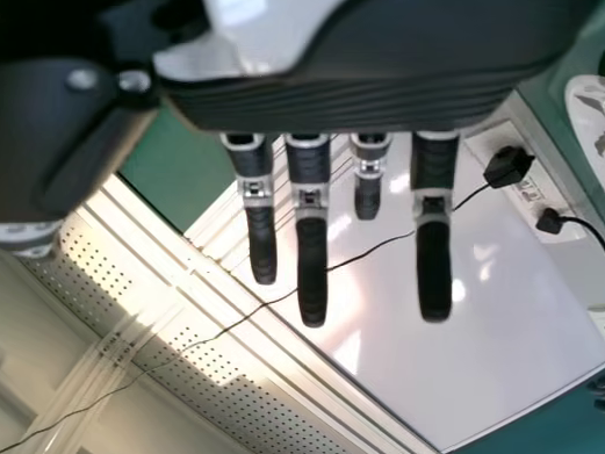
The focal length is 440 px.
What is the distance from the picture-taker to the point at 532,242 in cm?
67.7

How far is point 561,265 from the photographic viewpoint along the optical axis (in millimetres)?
666

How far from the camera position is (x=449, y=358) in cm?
80.5

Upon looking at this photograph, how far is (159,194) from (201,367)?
1.264 ft

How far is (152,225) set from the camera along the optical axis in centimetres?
77.5

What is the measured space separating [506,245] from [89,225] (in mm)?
768

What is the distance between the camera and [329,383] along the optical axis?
2.810ft

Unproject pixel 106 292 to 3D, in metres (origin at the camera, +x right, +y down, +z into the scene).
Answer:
(-0.411, 0.132, 0.861)

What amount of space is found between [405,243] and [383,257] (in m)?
0.046

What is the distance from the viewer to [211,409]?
0.944 meters

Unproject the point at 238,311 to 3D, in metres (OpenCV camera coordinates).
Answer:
(-0.124, 0.163, 0.828)

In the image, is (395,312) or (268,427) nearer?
(395,312)

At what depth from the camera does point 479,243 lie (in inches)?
27.45

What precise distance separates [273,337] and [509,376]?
0.489 m

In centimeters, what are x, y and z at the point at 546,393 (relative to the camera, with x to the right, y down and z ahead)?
(51.9, 35.3, 80.4)

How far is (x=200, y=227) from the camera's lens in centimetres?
77.3

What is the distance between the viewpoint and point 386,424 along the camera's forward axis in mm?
873

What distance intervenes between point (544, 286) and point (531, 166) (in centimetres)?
27.7

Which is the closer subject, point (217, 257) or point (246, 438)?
point (217, 257)

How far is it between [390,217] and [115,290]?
0.571 metres

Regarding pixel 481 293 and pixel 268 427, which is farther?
pixel 268 427
